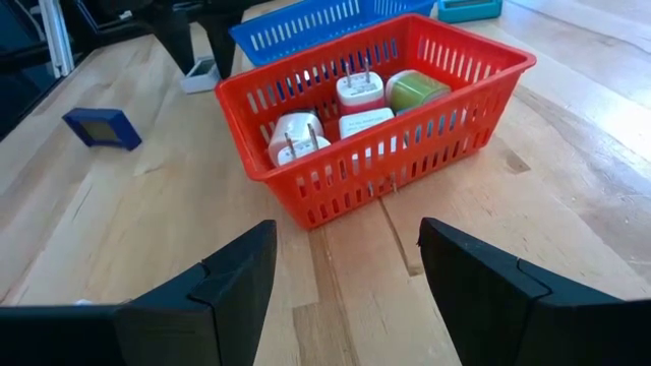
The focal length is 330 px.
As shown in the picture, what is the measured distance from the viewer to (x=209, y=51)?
1.475 ft

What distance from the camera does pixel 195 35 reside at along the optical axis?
1.687 feet

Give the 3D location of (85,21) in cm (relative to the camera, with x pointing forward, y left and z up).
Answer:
(55.4, 40.4, 27.3)

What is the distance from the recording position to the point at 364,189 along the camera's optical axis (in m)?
0.179

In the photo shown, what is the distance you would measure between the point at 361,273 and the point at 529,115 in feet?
0.532

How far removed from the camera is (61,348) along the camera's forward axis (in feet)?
0.116

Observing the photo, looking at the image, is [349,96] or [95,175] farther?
[95,175]

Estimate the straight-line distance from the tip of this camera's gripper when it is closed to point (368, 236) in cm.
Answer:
6.9

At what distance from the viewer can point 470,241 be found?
0.087 m

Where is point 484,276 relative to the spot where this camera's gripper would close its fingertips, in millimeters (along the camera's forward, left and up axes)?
(-38, -24, -2)

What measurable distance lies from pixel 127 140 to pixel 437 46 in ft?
0.866

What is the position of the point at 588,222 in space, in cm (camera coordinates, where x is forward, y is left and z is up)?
(15.7, -12.7, -1.9)

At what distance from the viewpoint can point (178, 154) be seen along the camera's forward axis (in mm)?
274

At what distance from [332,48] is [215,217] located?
0.140 m

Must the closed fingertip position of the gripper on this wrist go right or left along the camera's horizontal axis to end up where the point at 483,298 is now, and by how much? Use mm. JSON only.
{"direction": "right", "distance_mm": 24}

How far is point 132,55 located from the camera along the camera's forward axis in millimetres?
508

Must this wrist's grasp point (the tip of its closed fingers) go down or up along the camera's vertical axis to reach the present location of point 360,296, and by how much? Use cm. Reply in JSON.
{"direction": "down", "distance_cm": 3.4}

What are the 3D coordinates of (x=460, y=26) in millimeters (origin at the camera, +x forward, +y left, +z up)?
(346, -143, 164)

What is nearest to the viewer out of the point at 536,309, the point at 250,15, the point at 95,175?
the point at 536,309

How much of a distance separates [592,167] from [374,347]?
155 mm

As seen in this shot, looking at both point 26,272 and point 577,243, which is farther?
point 26,272

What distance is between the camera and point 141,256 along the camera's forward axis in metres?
0.200

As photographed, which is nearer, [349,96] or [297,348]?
[297,348]

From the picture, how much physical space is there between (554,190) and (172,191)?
242mm

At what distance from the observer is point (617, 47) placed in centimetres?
26.1

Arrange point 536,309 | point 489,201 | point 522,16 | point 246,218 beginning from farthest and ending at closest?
point 522,16
point 246,218
point 489,201
point 536,309

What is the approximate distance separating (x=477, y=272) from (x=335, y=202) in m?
0.106
